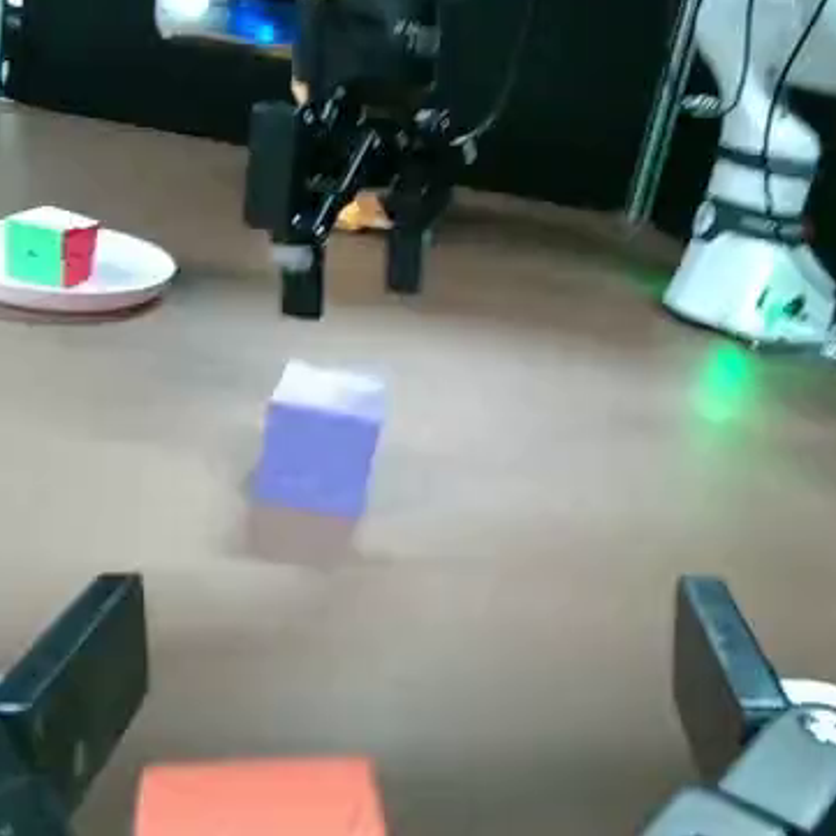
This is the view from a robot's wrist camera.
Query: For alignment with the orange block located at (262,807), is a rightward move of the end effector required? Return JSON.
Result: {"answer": false}
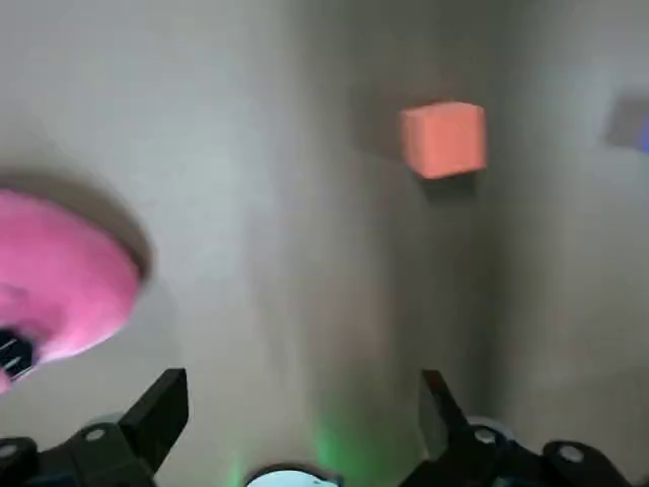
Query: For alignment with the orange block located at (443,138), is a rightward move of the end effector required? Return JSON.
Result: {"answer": true}
